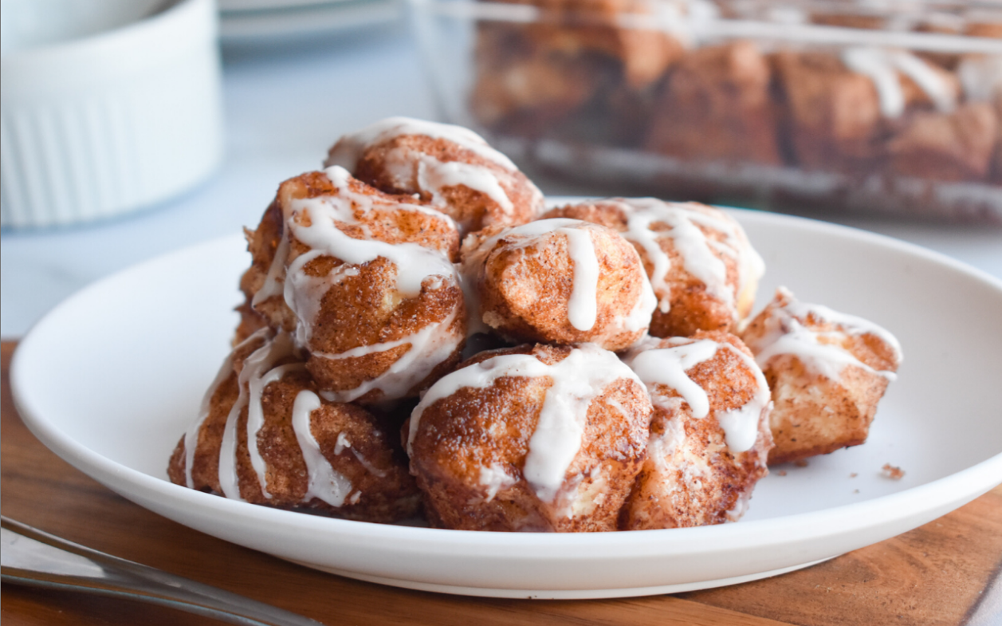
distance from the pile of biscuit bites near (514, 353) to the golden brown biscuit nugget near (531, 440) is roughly 0.02 meters
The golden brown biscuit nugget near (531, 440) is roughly 0.04 meters across.
